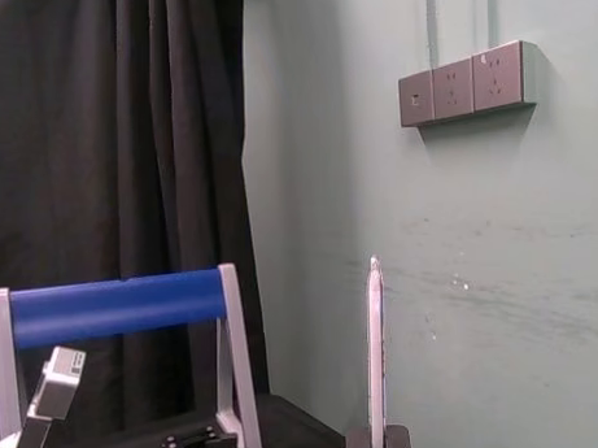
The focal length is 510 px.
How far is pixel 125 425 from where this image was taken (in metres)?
1.188

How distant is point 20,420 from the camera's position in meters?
0.594

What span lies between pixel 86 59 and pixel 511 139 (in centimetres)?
96.5

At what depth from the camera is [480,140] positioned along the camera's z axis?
32.62 inches

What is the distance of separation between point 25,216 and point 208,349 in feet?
1.828

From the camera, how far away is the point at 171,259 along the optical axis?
118.8cm

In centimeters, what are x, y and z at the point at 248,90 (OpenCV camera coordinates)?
(-14.7, -39.5, 156.2)

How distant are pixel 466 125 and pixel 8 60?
3.379 feet

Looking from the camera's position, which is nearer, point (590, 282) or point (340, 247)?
point (590, 282)

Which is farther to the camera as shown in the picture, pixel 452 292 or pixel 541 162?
pixel 452 292

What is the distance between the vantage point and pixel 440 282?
930 mm

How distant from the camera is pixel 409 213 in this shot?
0.993 m

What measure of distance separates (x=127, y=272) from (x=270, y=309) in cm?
51.2

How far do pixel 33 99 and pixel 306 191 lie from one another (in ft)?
2.184

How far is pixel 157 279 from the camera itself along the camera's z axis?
702 millimetres

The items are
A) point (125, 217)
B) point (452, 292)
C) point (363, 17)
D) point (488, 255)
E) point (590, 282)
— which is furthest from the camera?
point (125, 217)

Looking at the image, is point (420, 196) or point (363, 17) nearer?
point (420, 196)

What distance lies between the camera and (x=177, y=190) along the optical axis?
107.0 cm

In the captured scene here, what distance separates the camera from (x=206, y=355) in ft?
3.501

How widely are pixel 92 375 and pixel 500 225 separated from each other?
3.181ft

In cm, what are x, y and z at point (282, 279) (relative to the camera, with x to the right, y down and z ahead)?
(-4.7, 16.3, 149.1)

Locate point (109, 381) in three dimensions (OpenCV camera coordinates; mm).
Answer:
(-442, 369, 1215)

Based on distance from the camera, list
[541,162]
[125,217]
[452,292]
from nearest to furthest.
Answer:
[541,162] < [452,292] < [125,217]
